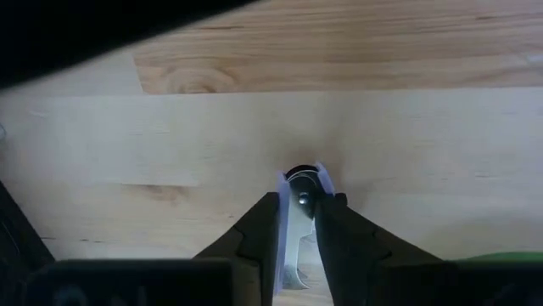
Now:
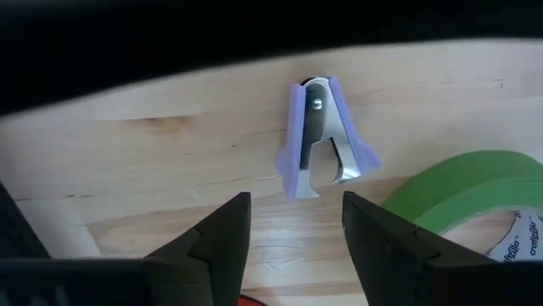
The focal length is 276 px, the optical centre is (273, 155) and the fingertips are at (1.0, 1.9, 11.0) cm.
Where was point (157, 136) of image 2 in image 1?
[156, 201]
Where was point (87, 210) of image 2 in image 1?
[100, 253]
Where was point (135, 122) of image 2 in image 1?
[135, 188]
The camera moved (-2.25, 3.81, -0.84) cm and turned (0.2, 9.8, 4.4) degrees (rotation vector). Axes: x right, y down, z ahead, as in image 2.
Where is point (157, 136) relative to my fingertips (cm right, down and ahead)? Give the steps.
Same point in image 1: (156, 201)
Lens distortion: small
Without the rotation = (156, 201) rotated by (-0.2, -9.8, -4.4) degrees = (100, 218)
Disparity in y = 218 − 136 = 82 px
Pixels from centre = 218 − 155 = 63 px
Depth = (focal length × move down − pixels from centre × move ahead) / disparity = (276 × 3.81 − 63 × (-0.84)) / 82 = (1051.56 − (-52.92)) / 82 = 1104.48 / 82 = 13.5 cm
Right of the camera = (x − centre x) × depth / focal length = (157 − 273) × 13.5 / 276 = -5.7 cm
Down from the camera = (y − centre y) × depth / focal length = (136 − 155) × 13.5 / 276 = -0.9 cm
From the fingertips = (right, down, depth) − fingertips = (-5.7, -0.9, 13.5) − (1.0, 1.9, 11.0) = (-6.7, -2.8, 2.5) cm
Would the fingertips close on that exact spot? no
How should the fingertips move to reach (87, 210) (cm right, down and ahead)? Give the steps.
Same point in image 1: (100, 253)
Lens distortion: small
Without the rotation = (100, 253) rotated by (-0.2, -9.8, -4.4) degrees = (35, 284)
Disparity in y = 284 − 210 = 74 px
Pixels from centre = 284 − 155 = 129 px
Depth = (focal length × move down − pixels from centre × move ahead) / disparity = (276 × 3.81 − 129 × (-0.84)) / 74 = (1051.56 − (-108.36)) / 74 = 1159.92 / 74 = 15.7 cm
Right of the camera = (x − centre x) × depth / focal length = (87 − 273) × 15.7 / 276 = -10.6 cm
Down from the camera = (y − centre y) × depth / focal length = (210 − 155) × 15.7 / 276 = 3.1 cm
From the fingertips = (right, down, depth) − fingertips = (-10.6, 3.1, 15.7) − (1.0, 1.9, 11.0) = (-11.6, 1.2, 4.7) cm
Would the fingertips close on that exact spot? no
